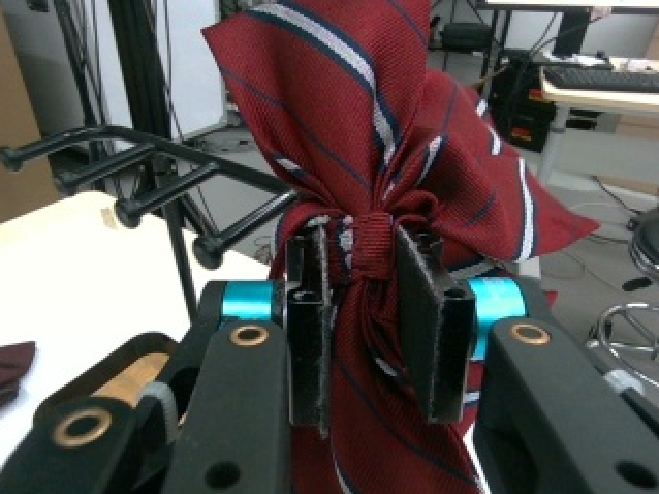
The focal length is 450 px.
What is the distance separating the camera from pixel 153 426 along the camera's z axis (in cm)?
6.2

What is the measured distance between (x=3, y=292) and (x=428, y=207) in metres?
0.445

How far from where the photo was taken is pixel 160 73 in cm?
121.2

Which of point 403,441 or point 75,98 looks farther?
point 75,98

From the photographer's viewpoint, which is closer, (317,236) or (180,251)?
(317,236)

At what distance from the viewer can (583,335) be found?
1.324m

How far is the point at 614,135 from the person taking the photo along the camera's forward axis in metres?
1.497

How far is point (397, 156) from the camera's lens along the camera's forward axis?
0.352ft

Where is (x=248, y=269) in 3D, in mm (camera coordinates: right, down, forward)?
(-87, 24, 479)

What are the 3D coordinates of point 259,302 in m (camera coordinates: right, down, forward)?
(-0.013, 0.011, 0.085)

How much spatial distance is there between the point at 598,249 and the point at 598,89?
0.792 m

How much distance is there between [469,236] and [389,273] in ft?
0.066

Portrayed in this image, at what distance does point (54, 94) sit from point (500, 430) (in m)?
2.248

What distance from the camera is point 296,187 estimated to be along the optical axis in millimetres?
117

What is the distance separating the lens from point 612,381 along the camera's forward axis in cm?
6.9

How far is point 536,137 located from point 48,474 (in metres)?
2.797

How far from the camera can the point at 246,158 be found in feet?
7.313

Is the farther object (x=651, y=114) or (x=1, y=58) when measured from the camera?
(x=1, y=58)

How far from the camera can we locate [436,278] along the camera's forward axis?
8.3cm

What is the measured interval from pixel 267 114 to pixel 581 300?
159.0 cm

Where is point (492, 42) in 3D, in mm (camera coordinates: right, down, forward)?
(878, -1105, 2443)

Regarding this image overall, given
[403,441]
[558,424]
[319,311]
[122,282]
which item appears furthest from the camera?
[122,282]

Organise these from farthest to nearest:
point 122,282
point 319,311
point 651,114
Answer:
point 651,114
point 122,282
point 319,311
